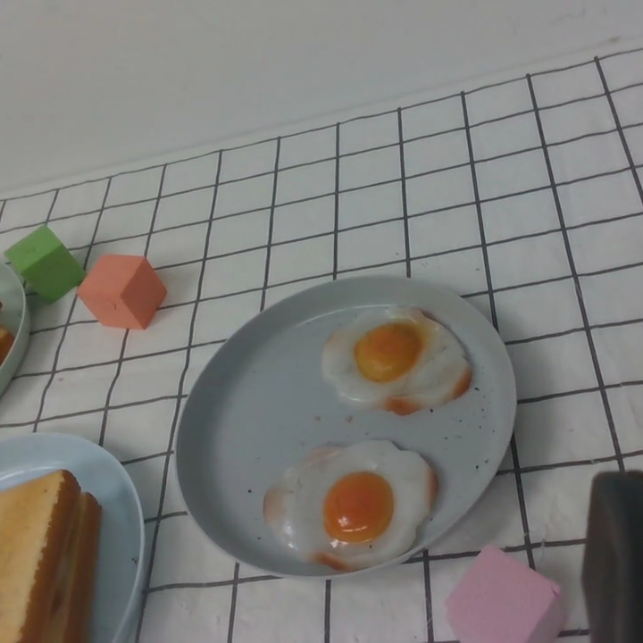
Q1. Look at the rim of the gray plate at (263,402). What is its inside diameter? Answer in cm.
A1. ~17.0 centimetres.

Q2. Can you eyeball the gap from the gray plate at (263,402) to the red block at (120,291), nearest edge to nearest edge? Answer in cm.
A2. ~8.1 centimetres.

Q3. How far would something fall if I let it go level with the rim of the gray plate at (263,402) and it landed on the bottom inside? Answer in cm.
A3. ~1.6 centimetres.

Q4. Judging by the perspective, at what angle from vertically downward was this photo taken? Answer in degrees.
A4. ~44 deg.

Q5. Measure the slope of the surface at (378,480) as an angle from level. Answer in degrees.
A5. ~11 deg.

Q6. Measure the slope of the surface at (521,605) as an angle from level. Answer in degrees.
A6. ~0 deg.

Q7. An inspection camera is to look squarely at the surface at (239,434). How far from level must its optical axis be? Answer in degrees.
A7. ~87 deg.

